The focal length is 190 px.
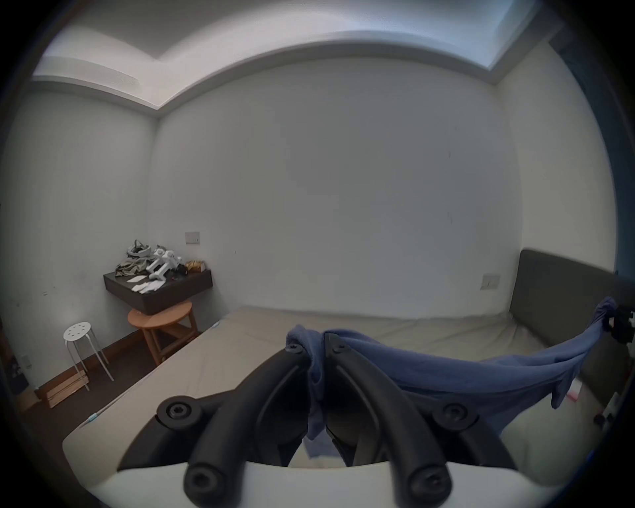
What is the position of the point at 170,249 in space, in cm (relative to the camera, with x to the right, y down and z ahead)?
(-132.4, -4.8, 135.4)

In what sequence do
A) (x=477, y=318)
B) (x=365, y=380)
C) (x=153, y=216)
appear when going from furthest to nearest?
(x=153, y=216) → (x=477, y=318) → (x=365, y=380)

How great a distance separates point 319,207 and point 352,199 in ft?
0.628

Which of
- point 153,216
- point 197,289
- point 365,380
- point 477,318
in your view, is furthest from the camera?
point 153,216

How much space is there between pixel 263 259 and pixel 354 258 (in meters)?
0.573

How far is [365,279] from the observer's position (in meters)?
1.067

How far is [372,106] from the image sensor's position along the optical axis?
0.885 metres

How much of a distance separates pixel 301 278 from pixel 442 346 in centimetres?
88.8

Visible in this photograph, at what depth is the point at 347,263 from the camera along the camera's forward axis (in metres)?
1.074

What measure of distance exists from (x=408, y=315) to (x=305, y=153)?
1.171 meters

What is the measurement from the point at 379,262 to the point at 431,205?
45.3cm

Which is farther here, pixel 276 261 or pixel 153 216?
pixel 153 216

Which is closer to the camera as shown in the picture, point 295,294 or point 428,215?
point 428,215

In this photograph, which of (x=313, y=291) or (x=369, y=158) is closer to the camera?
(x=369, y=158)

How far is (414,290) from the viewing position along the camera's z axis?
3.339 feet

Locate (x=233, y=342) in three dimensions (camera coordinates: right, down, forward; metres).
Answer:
(-0.423, 0.445, 0.823)

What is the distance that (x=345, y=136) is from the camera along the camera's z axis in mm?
955

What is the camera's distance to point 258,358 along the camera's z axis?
73.0cm

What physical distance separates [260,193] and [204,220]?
51.5cm

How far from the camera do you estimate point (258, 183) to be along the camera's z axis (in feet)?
3.616

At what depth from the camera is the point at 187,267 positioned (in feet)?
3.805

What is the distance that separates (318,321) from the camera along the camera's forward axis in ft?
3.476

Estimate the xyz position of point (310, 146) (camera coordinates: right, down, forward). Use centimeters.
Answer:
(-4.6, -65.2, 100.4)
